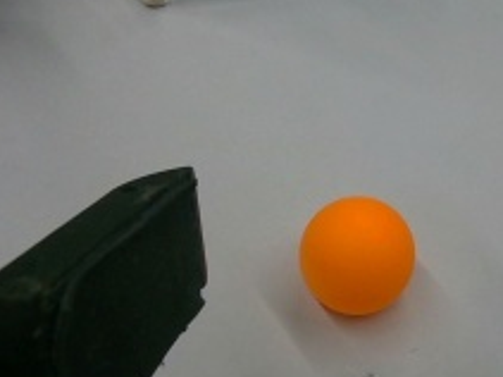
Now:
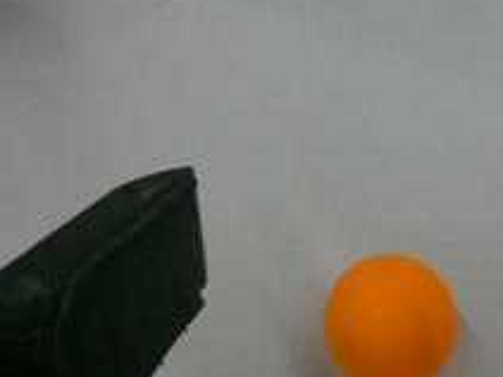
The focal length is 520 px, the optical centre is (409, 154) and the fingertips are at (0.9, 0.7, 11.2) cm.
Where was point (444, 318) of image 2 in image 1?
[407, 252]
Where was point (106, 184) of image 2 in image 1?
[105, 185]
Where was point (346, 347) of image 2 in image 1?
[319, 266]
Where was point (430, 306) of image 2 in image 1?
[395, 239]
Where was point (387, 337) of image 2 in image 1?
[355, 254]
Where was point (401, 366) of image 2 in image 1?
[366, 287]
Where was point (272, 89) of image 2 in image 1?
[252, 93]
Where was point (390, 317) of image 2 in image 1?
[358, 238]
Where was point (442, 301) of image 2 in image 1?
[405, 238]
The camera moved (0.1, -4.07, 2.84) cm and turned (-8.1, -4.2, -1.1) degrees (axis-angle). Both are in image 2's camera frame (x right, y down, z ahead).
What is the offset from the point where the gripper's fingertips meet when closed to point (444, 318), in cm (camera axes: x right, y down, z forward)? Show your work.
In image 1: (407, 252)
Lens distortion: small
Without the rotation = (407, 252) rotated by (8.1, 4.2, 1.1) degrees = (444, 178)
Shift in y = 178 − 318 = -140 px
Pixels from centre = 178 − 154 = 24 px
Depth = (focal length × move down − pixels from centre × move ahead) / shift = (520 × (-4.07) − 24 × 2.84) / (-140) = (-2116.4 − 68.16) / (-140) = -2184.56 / (-140) = 15.6 cm
Right of the camera = (x − centre x) × depth / focal length = (444 − 409) × 15.6 / 520 = 1.1 cm
Down from the camera = (y − centre y) × depth / focal length = (318 − 154) × 15.6 / 520 = 4.9 cm
Offset = (right, down, depth) − fingertips = (1.1, 4.9, 15.6) − (0.9, 0.7, 11.2) = (0.2, 4.2, 4.4) cm
Between the fingers? no
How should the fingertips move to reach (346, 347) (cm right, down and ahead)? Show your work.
In image 1: (319, 266)
Lens distortion: small
Without the rotation = (319, 266) rotated by (8.1, 4.2, 1.1) degrees = (358, 189)
Shift in y = 189 − 347 = -158 px
Pixels from centre = 189 − 154 = 35 px
Depth = (focal length × move down − pixels from centre × move ahead) / shift = (520 × (-4.07) − 35 × 2.84) / (-158) = (-2116.4 − 99.4) / (-158) = -2215.8 / (-158) = 14.0 cm
Right of the camera = (x − centre x) × depth / focal length = (346 − 409) × 14.0 / 520 = -1.7 cm
Down from the camera = (y − centre y) × depth / focal length = (347 − 154) × 14.0 / 520 = 5.2 cm
Offset = (right, down, depth) − fingertips = (-1.7, 5.2, 14.0) − (0.9, 0.7, 11.2) = (-2.6, 4.5, 2.8) cm
Between the fingers? no
